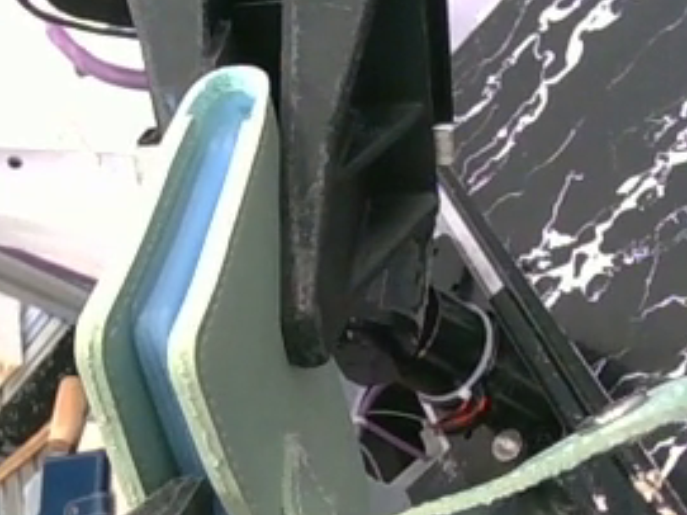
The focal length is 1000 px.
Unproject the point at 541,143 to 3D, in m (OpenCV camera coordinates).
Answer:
(0.131, -0.074, 0.665)

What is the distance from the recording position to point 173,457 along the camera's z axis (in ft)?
0.460

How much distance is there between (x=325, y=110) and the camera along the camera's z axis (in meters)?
0.185

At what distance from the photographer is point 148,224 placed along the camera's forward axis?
0.141 m

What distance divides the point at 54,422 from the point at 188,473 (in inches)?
33.48

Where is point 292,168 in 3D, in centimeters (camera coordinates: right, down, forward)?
(-0.9, -1.5, 18.0)

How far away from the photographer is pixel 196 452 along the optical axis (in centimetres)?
13.8

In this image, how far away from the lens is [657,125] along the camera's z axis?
0.598m

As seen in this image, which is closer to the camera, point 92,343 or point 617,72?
point 92,343

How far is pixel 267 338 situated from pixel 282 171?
0.035 meters

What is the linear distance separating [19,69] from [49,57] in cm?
1.3

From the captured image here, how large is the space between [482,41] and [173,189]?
0.638m

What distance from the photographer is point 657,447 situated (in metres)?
0.500

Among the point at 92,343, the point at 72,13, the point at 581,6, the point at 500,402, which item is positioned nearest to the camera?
the point at 92,343

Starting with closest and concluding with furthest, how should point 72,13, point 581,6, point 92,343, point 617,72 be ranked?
point 92,343 < point 72,13 < point 617,72 < point 581,6

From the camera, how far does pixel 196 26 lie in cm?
19.6

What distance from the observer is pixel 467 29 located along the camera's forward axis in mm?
783

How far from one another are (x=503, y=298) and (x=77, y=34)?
0.336 meters

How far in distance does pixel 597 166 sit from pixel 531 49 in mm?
132

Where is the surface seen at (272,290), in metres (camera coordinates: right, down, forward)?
(-0.012, 0.006, 0.166)

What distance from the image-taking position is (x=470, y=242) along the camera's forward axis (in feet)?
2.201

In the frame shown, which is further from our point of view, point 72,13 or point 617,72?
point 617,72
